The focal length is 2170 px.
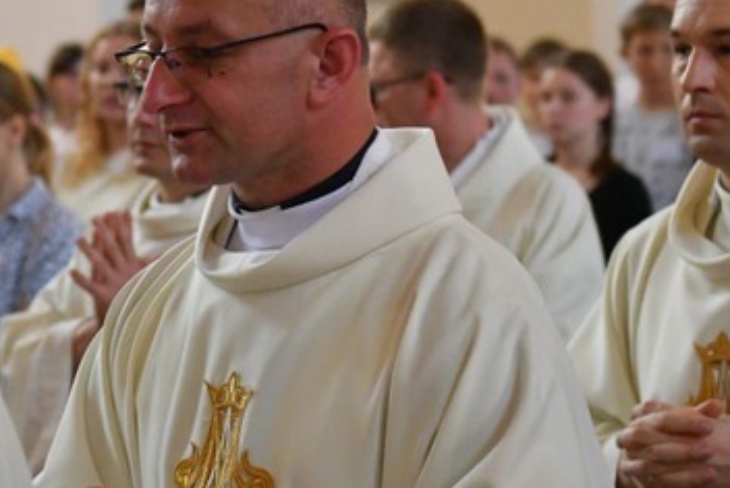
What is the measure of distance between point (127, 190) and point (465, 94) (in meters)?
1.42

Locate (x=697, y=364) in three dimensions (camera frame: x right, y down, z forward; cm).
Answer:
(68, 25, 450)

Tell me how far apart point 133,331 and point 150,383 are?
5.6 inches

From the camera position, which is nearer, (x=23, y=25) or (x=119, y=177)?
(x=119, y=177)

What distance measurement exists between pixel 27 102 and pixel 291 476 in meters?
3.48

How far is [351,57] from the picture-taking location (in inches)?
132

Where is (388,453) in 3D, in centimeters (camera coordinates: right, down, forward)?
(3, 30, 317)

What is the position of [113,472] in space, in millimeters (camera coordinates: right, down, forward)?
(-416, 377, 3576)

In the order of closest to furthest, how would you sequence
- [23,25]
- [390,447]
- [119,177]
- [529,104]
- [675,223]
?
[390,447], [675,223], [119,177], [529,104], [23,25]

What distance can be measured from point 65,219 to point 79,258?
1.44ft

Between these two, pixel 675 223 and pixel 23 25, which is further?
pixel 23 25

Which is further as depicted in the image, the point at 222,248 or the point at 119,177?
the point at 119,177

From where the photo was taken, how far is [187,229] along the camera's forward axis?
568 centimetres

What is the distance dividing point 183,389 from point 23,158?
3201 mm

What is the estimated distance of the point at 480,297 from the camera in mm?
3199

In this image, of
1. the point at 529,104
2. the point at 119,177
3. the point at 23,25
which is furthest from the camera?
the point at 23,25

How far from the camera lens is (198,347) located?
3408mm

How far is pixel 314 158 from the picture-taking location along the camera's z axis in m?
3.35

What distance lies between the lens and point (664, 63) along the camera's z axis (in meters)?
8.65

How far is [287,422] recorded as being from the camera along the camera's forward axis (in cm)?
326

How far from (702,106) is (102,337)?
1.44 metres

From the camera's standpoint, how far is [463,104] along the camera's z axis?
241 inches

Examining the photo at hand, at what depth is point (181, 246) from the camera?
12.2 ft
